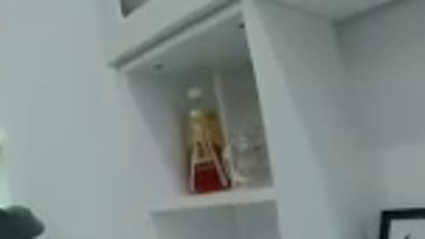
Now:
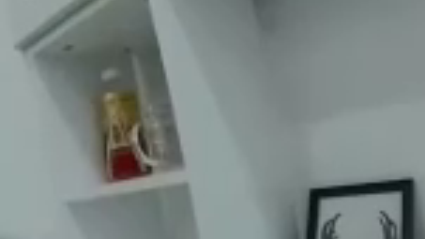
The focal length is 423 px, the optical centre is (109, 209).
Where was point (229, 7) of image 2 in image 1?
[315, 36]
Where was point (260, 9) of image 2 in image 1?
[341, 38]
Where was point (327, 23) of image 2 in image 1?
[405, 55]
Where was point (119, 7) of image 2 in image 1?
[215, 34]
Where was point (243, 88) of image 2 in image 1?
[325, 114]
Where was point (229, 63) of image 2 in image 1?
[314, 90]
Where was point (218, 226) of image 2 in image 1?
out of view
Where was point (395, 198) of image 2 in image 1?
out of view
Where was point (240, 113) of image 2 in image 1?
[322, 137]
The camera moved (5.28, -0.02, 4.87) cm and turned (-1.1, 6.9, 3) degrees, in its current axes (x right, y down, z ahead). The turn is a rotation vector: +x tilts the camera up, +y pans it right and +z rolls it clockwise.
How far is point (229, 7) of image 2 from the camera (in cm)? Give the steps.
Match in image 1: (315, 36)
Lens distortion: too large to triangulate
Depth ≈ 54.4 cm
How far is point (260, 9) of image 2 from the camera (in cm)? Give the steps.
Match in image 1: (341, 38)
Lens distortion: too large to triangulate
Depth ≈ 61.2 cm
